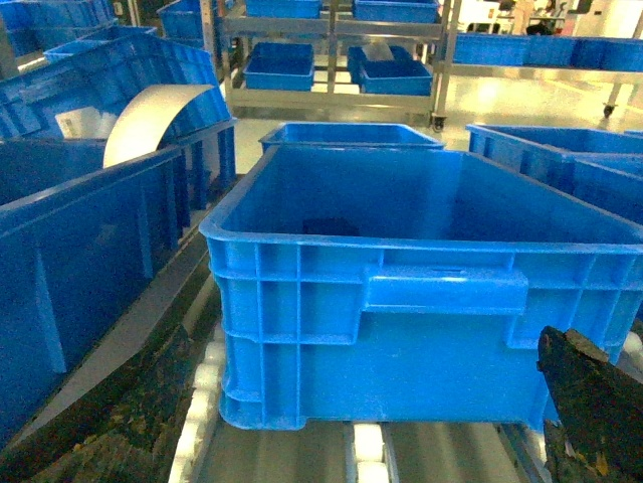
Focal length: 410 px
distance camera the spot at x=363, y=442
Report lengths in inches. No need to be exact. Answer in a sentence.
The distance from the camera to the spot at x=363, y=442 is 12 in.
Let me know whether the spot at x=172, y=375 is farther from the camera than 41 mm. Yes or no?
yes
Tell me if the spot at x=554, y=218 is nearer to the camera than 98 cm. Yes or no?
yes
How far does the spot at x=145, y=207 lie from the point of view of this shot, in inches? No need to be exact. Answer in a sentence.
The spot at x=145, y=207 is at a depth of 20 in.
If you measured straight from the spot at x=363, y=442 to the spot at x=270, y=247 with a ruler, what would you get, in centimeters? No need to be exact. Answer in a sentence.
Between the spot at x=363, y=442 and the spot at x=270, y=247, the distance is 18 cm.
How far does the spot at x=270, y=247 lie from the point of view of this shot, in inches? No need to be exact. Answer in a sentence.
In this image, the depth of the spot at x=270, y=247 is roughly 10 in.
